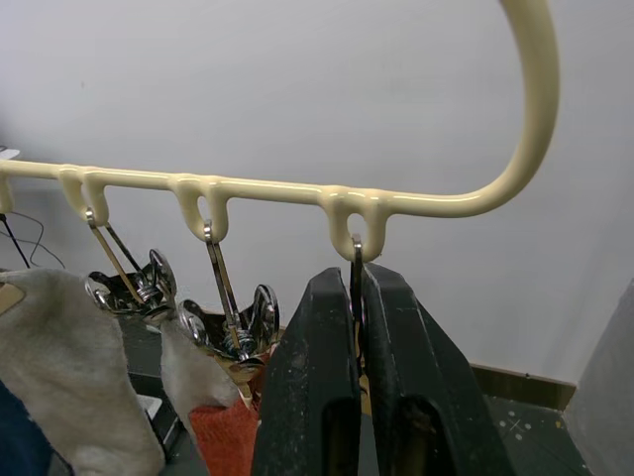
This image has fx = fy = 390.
What is the true 3D distance from the point at <547, 57> to the point at <439, 367>, in meters?
About 0.063 m.
What is the true 3D distance from the point at <527, 138> to the point at <319, 194>, in meters?
About 0.050 m.
What is the true 3D distance from the point at <390, 275> to the point at <364, 281>, in meters?
About 0.009 m.
What depth does the camera see the point at <439, 367> at, in meters?
Around 0.065 m.
what is distance of the point at <319, 194> to the camera
I need it in meters.
0.103 m.
Along the viewing direction, how far away is the point at <390, 275>, in meters?
About 0.089 m from the camera.
I want to know how far the point at <364, 281> is from the camera. I need it in meters.
0.095 m.
Estimate how far from the lens the point at <315, 281> is. I need it in meters.
Depth: 0.088 m.
